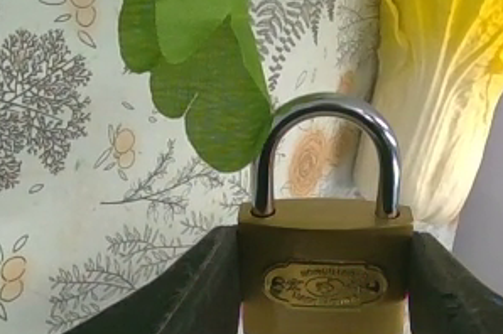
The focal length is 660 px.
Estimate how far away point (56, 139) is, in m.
0.23
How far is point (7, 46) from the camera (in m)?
0.20
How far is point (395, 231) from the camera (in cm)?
13.4
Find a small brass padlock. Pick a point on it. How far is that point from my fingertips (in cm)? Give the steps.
Where the fingertips would meet: at (323, 243), depth ≈ 14.9 cm
Small brass padlock: at (321, 258), depth ≈ 13.5 cm
Forward = object depth - fingertip depth = 13.5 - 14.9 = -1.4 cm
Right of the fingertips ≈ 0.0 cm
Down from the fingertips ≈ 0.2 cm
Straight-line distance = √(forward² + right² + down²) = √((-1.4)² + 0.0² + 0.2²) = 1.4 cm
